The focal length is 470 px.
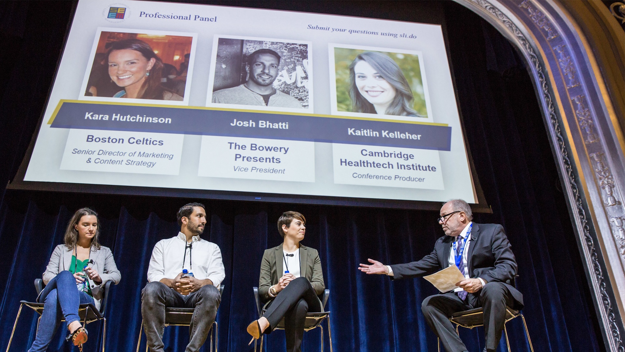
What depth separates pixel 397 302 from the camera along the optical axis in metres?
3.74

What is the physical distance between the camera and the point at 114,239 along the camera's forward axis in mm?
3641

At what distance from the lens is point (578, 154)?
9.95 ft

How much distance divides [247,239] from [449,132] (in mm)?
1860

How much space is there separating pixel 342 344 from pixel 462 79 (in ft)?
9.33

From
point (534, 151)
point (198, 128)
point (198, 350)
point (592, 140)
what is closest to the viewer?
point (198, 350)

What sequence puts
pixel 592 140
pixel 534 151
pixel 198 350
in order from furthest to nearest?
pixel 534 151 → pixel 592 140 → pixel 198 350

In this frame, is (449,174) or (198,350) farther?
(449,174)

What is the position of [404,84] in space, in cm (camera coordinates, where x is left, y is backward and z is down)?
(-80, -406, -80)

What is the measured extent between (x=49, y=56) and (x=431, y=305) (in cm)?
393

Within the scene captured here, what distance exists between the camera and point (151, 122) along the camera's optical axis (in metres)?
3.52

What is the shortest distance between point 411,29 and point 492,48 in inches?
35.3

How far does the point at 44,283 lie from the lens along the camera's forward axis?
2.75 meters

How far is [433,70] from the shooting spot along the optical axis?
13.8 feet

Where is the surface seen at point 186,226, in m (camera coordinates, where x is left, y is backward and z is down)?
(0.81, -3.00, 0.33)

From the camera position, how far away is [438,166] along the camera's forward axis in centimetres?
368

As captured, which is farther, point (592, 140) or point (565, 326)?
point (565, 326)

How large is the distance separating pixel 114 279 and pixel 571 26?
340 centimetres

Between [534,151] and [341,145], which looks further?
[534,151]

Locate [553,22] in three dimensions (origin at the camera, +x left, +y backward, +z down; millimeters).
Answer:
(-1675, -3248, -1062)

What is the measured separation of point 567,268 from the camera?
4.09 m

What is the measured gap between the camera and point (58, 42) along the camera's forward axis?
14.3 ft

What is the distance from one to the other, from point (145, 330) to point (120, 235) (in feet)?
4.46
